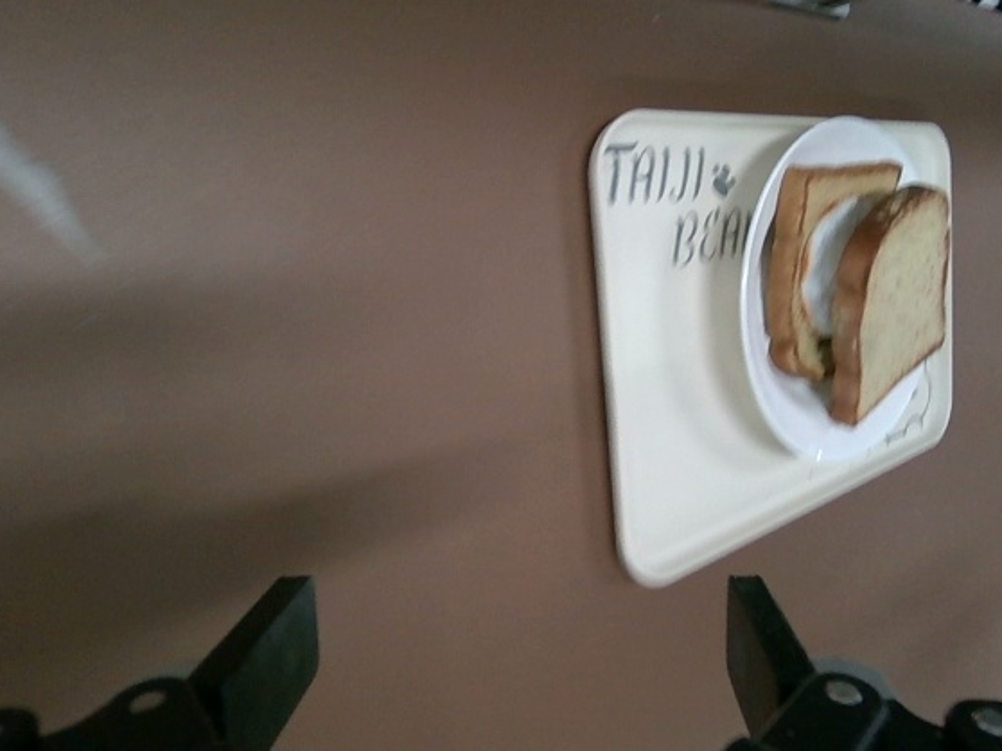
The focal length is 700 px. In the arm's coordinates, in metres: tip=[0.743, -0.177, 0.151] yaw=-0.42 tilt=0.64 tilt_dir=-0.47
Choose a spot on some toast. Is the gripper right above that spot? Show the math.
Toast: at (895, 257)
Where the gripper would land: (320, 446)
Offset right in the image ≈ 0.334 m
Offset up in the image ≈ 0.069 m
Image right, in the arm's axes = (cos(yaw), sin(yaw)) = (cos(-0.42), sin(-0.42)) = (0.913, -0.408)
Image up, in the arm's axes = (-sin(yaw), cos(yaw)) = (0.408, 0.913)
Move = offset right · image right + offset up · image up = 0.334 · (0.913, -0.408) + 0.069 · (0.408, 0.913) = (0.333, -0.073) m
New position = tip + move = (0.743, -0.177) + (0.333, -0.073) = (1.076, -0.250) m
Distance to move = √(0.333² + (-0.073)²) = 0.341 m
Lined up (within 0.02 m)? 0.341 ≥ 0.02, so no
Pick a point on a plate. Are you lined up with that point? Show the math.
Plate: at (791, 401)
Where the gripper would land: (320, 446)
Offset right in the image ≈ 0.318 m
Offset up in the image ≈ -0.030 m, after correcting for the viewing angle (in raw pixels, the point is above the landing spot)
Image right, in the arm's axes = (cos(yaw), sin(yaw)) = (cos(-0.42), sin(-0.42)) = (0.913, -0.408)
Image up, in the arm's axes = (-sin(yaw), cos(yaw)) = (0.408, 0.913)
Move = offset right · image right + offset up · image up = 0.318 · (0.913, -0.408) + (-0.030) · (0.408, 0.913) = (0.278, -0.157) m
New position = tip + move = (0.743, -0.177) + (0.278, -0.157) = (1.021, -0.334) m
Distance to move = √(0.278² + (-0.157)²) = 0.319 m
Lined up (within 0.02 m)? 0.319 ≥ 0.02, so no
